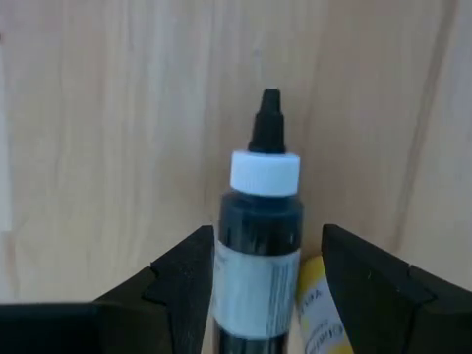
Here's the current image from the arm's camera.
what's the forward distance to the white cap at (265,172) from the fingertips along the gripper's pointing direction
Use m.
0.015 metres in the pointing direction.
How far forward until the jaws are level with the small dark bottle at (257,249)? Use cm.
About 0.8 centimetres along the axis.
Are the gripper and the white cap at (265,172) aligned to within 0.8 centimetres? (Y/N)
N
